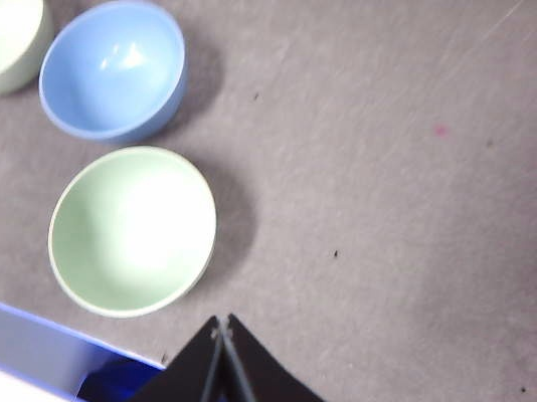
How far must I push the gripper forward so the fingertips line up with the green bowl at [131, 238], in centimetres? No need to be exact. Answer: approx. 27 cm
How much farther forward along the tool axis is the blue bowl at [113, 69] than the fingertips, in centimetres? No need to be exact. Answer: approx. 37 cm
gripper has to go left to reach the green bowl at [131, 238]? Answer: yes
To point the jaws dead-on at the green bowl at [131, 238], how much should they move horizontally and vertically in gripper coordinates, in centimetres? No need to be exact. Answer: left 8 cm; down 7 cm
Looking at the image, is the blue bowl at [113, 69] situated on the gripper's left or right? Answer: left
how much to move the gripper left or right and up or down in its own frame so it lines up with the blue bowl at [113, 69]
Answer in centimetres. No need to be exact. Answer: left 11 cm; up 7 cm
